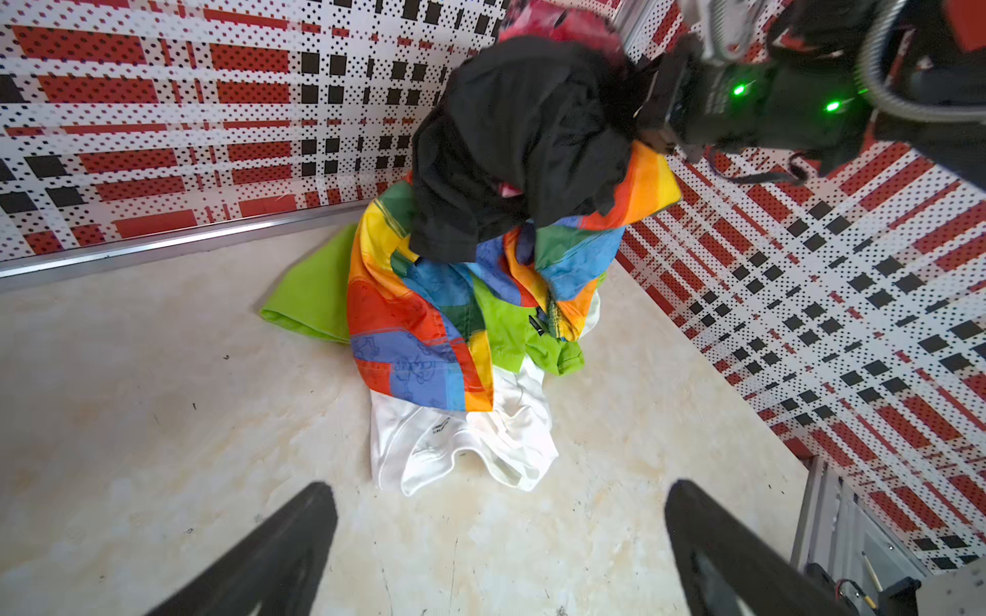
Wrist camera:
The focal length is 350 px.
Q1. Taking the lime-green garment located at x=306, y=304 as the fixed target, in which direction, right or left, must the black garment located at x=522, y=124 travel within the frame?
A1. Left.

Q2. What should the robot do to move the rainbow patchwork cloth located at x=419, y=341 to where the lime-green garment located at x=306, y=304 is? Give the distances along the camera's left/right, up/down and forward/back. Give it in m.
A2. 0.135 meters left, 0.033 meters up, 0.045 meters forward.

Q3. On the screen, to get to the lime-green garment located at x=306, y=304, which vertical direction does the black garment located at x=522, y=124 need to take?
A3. Down.

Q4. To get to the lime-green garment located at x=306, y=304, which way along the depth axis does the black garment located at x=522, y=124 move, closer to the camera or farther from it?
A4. Farther.

